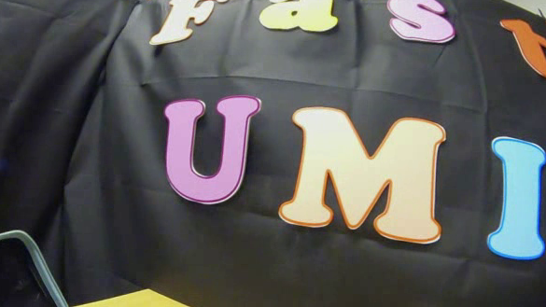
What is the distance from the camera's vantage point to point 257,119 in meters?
0.798

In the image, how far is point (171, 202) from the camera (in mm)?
779

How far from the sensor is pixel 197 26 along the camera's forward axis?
1.064 m

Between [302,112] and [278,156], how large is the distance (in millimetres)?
149

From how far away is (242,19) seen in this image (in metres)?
1.025

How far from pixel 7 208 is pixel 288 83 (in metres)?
0.999

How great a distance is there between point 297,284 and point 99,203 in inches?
27.63

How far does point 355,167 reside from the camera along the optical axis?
2.205 ft

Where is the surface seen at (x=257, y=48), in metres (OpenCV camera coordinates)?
(-0.037, -0.391, 0.932)

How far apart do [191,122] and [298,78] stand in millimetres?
335

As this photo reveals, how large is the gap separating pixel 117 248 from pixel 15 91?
2.452 ft

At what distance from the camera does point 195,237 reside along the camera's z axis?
28.71 inches

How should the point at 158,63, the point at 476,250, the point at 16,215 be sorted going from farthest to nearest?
the point at 158,63 → the point at 16,215 → the point at 476,250

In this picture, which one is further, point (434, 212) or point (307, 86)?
point (307, 86)

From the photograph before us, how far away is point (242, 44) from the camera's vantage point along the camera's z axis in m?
0.962

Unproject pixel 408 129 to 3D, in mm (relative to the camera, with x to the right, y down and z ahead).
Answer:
(324, -80, 671)

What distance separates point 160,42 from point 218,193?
2.491ft

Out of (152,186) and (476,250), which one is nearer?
(476,250)

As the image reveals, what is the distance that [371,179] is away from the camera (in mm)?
648

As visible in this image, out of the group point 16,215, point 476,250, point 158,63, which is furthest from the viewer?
point 158,63

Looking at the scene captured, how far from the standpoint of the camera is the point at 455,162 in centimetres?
59.8

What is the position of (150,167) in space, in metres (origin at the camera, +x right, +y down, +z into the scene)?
(-0.362, 0.038, 0.840)
